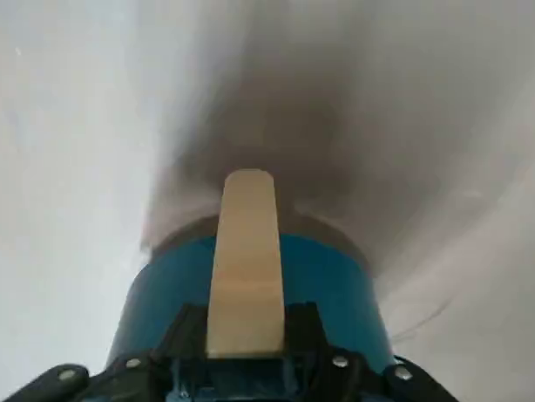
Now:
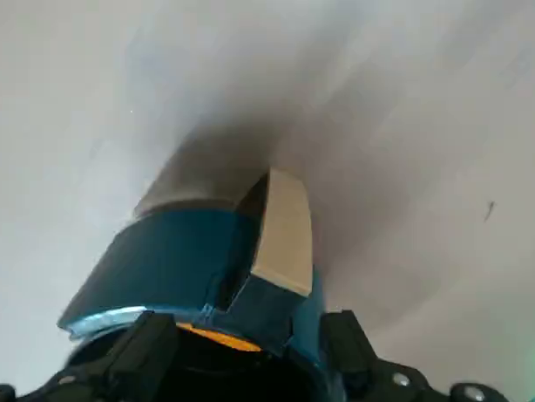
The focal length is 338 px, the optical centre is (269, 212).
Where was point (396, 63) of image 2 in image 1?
out of view
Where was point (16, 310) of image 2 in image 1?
[59, 323]
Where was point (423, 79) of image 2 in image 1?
out of view
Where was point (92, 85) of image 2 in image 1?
out of view
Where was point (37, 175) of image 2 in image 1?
out of view
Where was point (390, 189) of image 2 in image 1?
[413, 15]
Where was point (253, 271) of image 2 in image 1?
moved
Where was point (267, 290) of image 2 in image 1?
moved
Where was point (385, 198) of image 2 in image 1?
[409, 33]
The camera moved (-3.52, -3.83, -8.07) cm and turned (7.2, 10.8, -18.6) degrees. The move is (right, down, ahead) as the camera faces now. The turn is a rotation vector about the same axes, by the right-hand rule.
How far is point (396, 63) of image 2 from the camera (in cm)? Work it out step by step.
In image 1: out of view, so can't triangulate
Depth ~ 22.8 cm
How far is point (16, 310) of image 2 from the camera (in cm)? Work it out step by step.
In image 1: (59, 323)
Lens distortion: small
With the camera's turn undone = (59, 323) rotated by (-7.2, -10.8, 18.6) degrees = (-93, 293)
Shift in x = -93 - 16 = -109 px
Pixels from centre = -93 - 269 = -362 px
Depth = (focal length * move right - pixels from centre * move ahead) / shift = (338 * (-3.52) - (-362) * (-8.07)) / (-109) = (-1189.76 - 2921.34) / (-109) = -4111.1 / (-109) = 37.7 cm
